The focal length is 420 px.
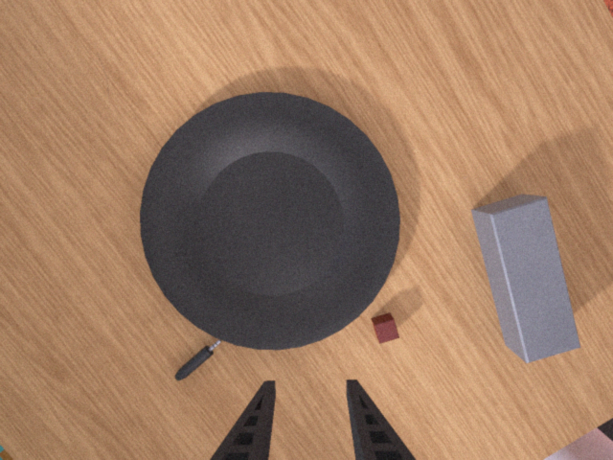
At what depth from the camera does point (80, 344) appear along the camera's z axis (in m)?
0.379

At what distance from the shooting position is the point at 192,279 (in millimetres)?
361

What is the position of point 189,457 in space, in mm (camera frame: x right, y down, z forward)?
(-112, 216, 396)

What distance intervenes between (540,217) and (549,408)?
19.6cm

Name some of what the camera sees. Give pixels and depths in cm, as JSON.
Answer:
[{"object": "block", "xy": [385, 328], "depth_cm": 36.2}, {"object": "plate", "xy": [269, 220], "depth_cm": 36.1}, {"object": "plug", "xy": [195, 361], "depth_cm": 37.2}]

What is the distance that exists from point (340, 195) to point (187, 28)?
0.611 ft

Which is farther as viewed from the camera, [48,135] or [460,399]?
[460,399]

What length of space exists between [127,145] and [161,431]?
0.265m

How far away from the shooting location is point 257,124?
343mm

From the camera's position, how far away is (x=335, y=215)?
0.361m

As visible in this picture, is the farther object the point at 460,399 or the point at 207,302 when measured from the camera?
the point at 460,399

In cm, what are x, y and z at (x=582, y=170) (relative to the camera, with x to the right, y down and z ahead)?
(24.0, -5.2, 36.3)

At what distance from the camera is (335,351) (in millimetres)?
383

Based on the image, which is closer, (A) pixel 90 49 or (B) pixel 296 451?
(A) pixel 90 49

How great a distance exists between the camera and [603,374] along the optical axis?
39.0 centimetres

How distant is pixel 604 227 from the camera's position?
37.0 centimetres

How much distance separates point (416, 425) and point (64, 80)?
1.433 ft

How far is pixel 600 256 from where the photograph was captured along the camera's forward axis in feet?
1.226
